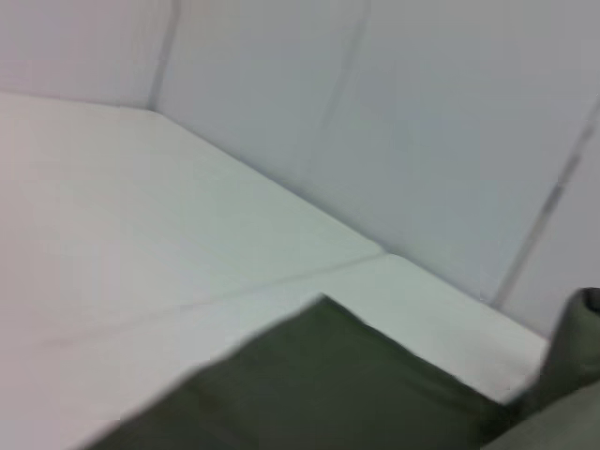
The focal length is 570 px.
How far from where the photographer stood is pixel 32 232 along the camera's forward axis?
565mm

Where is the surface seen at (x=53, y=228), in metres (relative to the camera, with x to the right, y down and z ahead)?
(-0.245, -0.001, 0.589)

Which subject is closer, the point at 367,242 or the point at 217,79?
the point at 367,242

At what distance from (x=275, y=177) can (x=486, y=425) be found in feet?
2.068

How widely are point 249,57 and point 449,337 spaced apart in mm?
633

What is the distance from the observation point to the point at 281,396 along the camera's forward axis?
0.472m

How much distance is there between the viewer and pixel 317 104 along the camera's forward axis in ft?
3.284

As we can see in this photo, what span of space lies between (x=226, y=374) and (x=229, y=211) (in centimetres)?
38.8

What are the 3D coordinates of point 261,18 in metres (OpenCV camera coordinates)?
(-0.059, -0.380, 1.036)

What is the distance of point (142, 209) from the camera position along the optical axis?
0.713m

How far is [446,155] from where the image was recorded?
2.916 feet

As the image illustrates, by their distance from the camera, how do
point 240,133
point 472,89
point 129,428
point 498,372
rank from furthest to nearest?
point 240,133, point 472,89, point 498,372, point 129,428

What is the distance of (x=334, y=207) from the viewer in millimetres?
1007

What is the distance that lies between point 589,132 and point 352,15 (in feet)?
1.343

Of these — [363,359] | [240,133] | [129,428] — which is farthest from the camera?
[240,133]

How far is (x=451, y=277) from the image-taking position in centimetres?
90.6

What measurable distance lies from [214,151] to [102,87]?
0.231 metres

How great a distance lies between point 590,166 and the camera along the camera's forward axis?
0.784 m

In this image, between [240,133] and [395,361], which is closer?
[395,361]

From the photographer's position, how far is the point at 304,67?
39.59 inches

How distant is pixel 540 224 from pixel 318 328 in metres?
0.417

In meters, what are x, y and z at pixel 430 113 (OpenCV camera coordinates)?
(0.214, -0.180, 0.895)

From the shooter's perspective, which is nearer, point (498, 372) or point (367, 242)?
point (498, 372)
